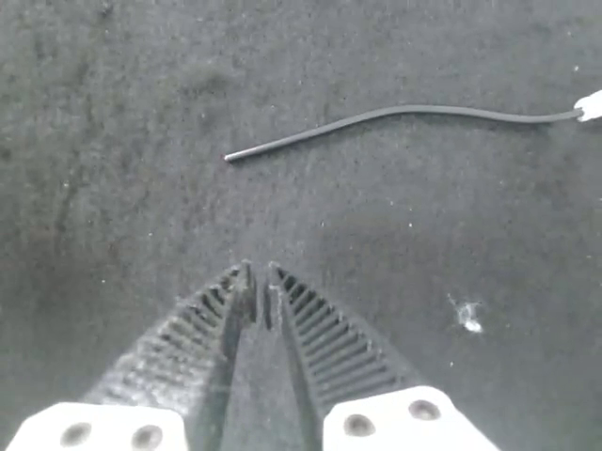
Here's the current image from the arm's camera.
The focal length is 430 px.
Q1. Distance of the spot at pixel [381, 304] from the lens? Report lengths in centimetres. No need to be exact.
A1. Roughly 15 centimetres from the viewpoint.

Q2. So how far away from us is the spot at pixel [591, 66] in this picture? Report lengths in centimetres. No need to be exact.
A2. It's 15 centimetres away.

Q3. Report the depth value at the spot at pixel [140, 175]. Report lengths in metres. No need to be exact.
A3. Looks like 0.16 metres.

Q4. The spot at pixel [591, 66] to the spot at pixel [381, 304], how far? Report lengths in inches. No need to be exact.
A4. Estimated: 4 inches.

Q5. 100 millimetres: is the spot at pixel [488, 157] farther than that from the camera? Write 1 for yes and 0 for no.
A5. 1

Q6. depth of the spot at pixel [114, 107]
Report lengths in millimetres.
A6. It's 166 millimetres away.

